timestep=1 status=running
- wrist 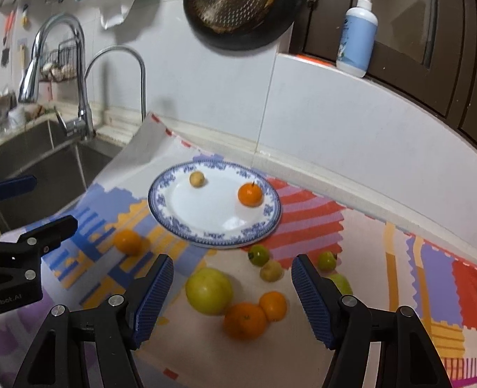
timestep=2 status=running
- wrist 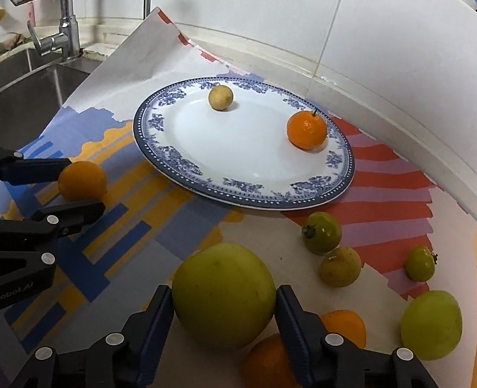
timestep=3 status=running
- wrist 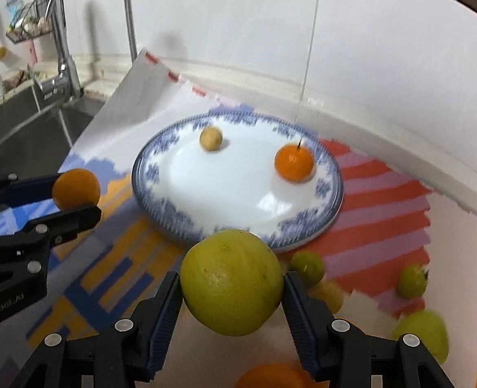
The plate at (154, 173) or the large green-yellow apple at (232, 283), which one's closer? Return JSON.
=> {"answer": "large green-yellow apple"}
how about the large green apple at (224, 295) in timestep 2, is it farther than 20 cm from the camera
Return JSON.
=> {"answer": false}
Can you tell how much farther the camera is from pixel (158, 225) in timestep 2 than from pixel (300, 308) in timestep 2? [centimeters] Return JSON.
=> {"answer_cm": 7.2}
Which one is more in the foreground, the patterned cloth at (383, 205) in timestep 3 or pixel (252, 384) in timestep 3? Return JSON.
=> {"answer": "pixel (252, 384) in timestep 3"}
